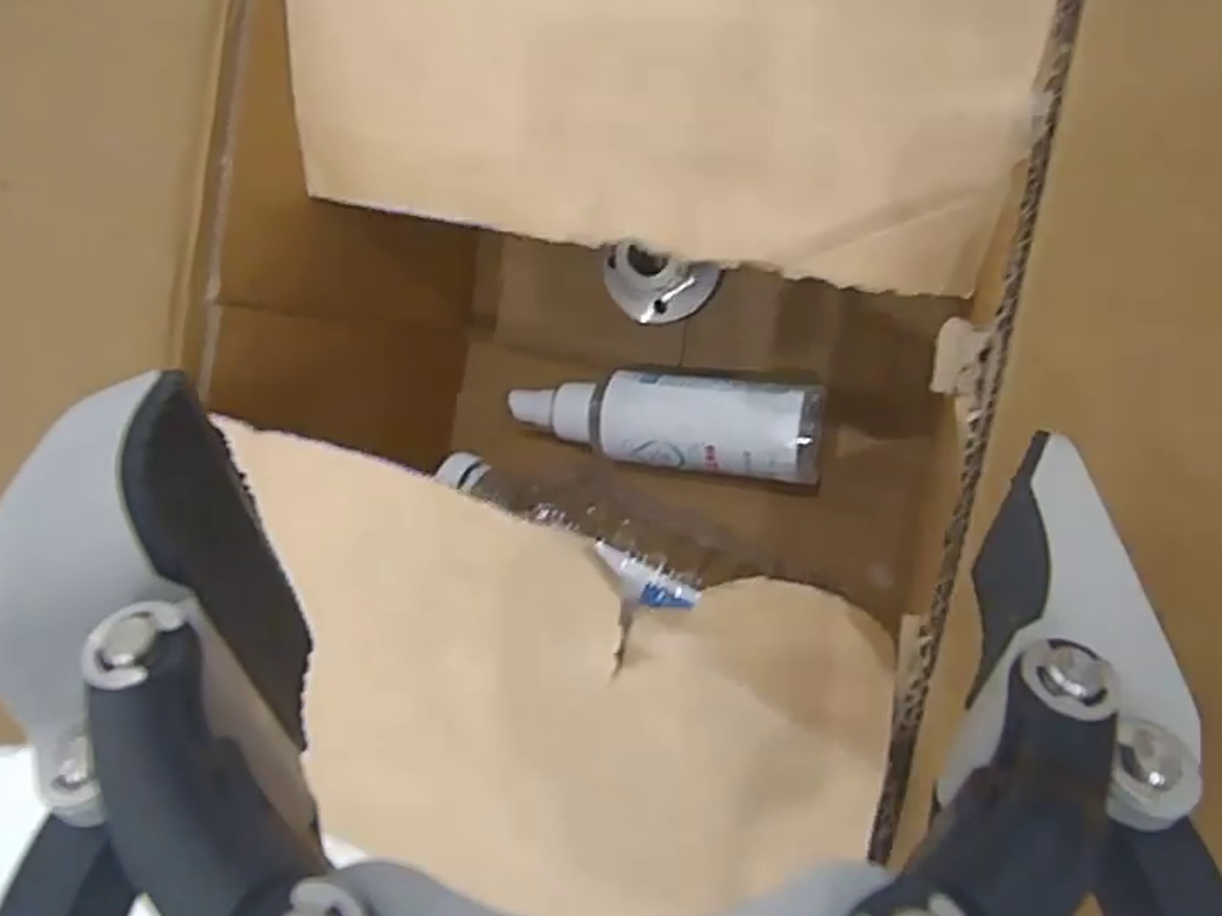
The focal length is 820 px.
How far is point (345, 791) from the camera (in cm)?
22.8
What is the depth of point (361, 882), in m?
0.06
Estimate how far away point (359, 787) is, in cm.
22.6
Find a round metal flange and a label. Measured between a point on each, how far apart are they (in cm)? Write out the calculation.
Round metal flange: pixel (658, 291), depth ≈ 36.3 cm
Label: pixel (667, 422), depth ≈ 33.4 cm
Difference in the image plane ≈ 5.7 cm
Depth difference = 36.3 - 33.4 = 2.9 cm
Distance = √(difference in the image plane² + depth difference²) = √(5.7² + 2.9²) = 6.4 cm
